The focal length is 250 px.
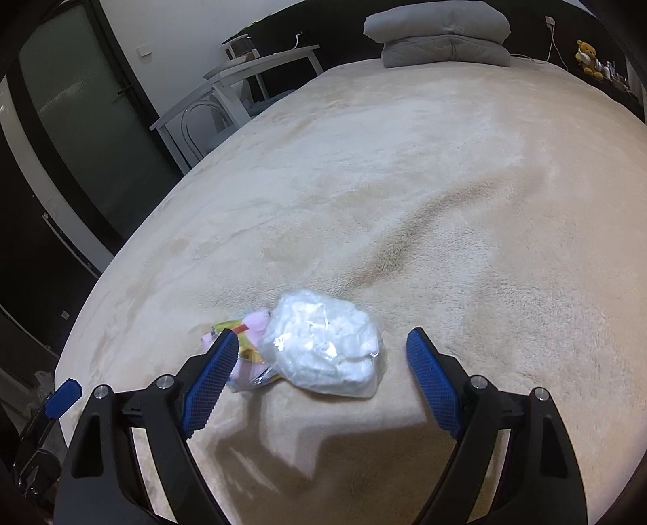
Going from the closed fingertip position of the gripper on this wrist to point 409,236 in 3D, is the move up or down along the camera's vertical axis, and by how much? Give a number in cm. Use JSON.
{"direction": "up", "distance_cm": 5.6}

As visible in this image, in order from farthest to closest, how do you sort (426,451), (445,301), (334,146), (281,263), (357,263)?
(334,146), (281,263), (357,263), (445,301), (426,451)

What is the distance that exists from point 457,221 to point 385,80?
680 mm

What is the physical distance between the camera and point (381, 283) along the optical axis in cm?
14.6

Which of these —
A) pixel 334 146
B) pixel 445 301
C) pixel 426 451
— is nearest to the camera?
pixel 426 451

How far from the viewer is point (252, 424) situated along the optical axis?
4.63 inches

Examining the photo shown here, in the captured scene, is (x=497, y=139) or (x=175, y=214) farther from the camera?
(x=175, y=214)

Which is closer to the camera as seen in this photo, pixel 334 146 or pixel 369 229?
pixel 369 229

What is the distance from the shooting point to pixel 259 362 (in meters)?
0.12

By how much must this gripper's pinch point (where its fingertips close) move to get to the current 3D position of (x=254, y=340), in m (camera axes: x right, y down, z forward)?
(-0.038, 0.005, 0.004)

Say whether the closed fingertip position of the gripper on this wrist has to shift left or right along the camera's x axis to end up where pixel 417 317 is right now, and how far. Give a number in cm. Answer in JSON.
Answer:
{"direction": "right", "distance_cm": 5.1}

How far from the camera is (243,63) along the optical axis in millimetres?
719

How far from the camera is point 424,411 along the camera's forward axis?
0.313 ft

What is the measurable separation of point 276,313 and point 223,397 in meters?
0.08

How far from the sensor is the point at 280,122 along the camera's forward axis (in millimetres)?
518

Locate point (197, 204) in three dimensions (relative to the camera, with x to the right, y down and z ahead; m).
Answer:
(-0.190, -0.097, 0.341)

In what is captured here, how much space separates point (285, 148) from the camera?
36.5 centimetres

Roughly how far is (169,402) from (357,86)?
816 mm

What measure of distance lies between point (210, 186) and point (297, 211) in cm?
24.3

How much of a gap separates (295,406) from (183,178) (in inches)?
22.86

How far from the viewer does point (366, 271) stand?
149 mm

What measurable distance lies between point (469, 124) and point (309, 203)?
0.24 meters

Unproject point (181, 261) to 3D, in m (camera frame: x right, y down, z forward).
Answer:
(-0.155, -0.007, 0.248)

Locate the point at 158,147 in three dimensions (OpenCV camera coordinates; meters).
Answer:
(-0.917, -0.682, 1.064)

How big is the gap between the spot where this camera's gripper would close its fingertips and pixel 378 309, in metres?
0.04

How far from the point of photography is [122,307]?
0.24 meters

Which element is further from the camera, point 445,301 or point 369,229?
point 369,229
